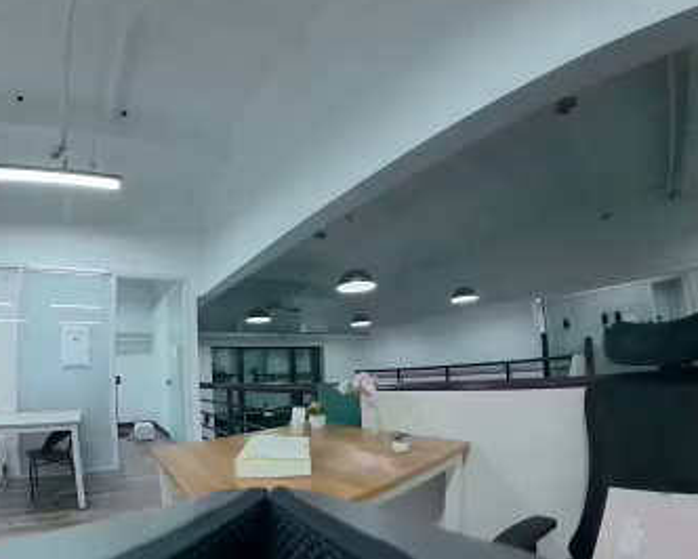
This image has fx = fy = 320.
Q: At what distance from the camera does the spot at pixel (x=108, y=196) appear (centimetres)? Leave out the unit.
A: 317.7
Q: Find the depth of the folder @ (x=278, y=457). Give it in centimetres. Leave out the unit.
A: 86.7
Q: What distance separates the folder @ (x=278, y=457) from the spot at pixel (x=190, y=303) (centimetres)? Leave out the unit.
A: 338.1
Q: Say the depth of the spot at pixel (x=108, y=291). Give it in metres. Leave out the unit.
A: 3.075
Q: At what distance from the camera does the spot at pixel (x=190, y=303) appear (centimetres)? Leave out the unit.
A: 371.0
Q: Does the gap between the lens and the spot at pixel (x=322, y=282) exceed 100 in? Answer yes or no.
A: Yes.
